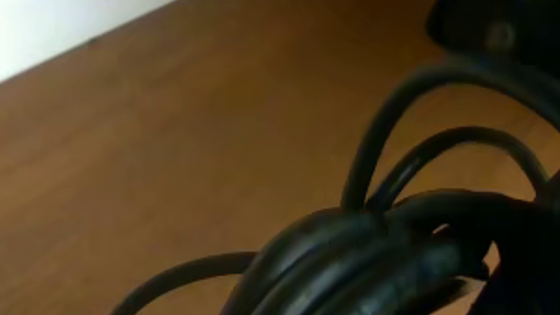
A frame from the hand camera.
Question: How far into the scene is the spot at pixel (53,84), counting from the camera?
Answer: 59.8 cm

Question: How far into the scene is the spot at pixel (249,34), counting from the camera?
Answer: 72.3 cm

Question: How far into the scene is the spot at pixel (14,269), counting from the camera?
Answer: 43.5 cm

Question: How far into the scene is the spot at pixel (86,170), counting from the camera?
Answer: 52.2 cm

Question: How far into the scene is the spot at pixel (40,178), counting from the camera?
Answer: 50.5 cm

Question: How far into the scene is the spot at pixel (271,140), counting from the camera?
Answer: 59.4 cm

